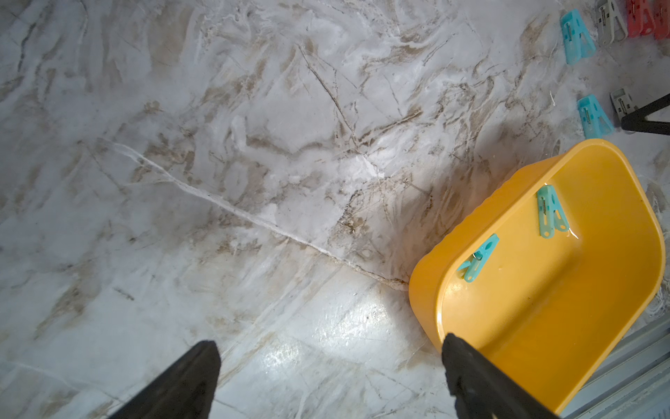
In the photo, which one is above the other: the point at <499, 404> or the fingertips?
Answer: The fingertips
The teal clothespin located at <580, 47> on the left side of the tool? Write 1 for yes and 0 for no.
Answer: 0
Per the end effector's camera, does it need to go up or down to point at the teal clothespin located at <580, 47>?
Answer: Up
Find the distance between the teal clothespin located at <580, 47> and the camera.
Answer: Around 28.5 cm
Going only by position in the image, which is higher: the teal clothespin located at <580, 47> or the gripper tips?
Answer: The teal clothespin located at <580, 47>
